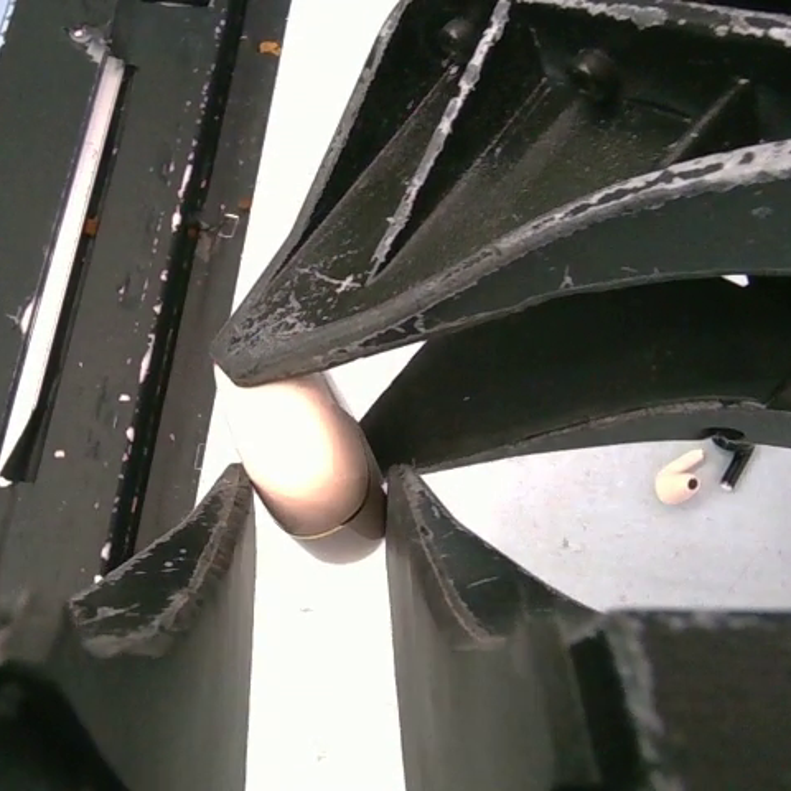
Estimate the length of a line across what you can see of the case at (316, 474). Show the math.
True size: about 4.0 cm
Endpoints: (269, 384), (360, 559)
Size in pixels = sqrt((360 - 269)^2 + (559 - 384)^2) = 197 px
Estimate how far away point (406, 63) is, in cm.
12.7
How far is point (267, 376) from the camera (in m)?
0.131
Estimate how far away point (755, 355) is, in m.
0.127
